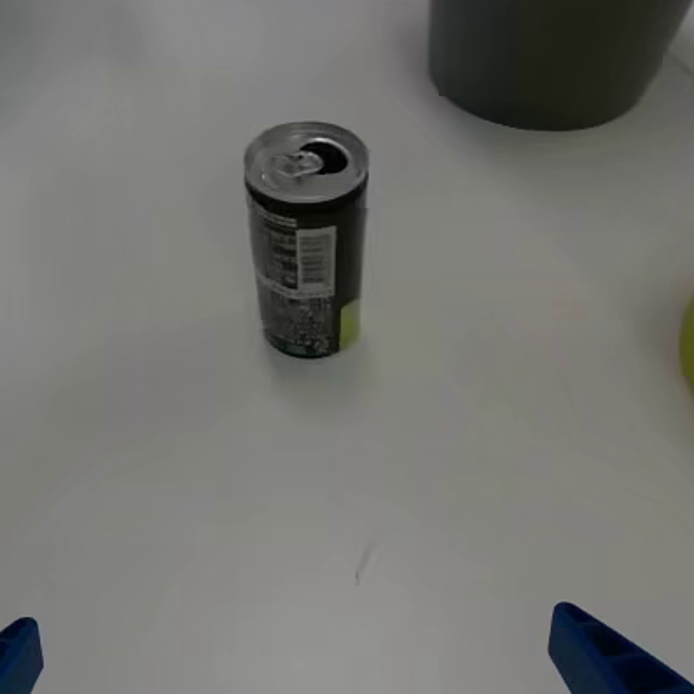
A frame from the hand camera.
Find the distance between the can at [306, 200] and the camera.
Approx. 26.9 cm
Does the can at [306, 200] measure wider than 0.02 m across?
Yes
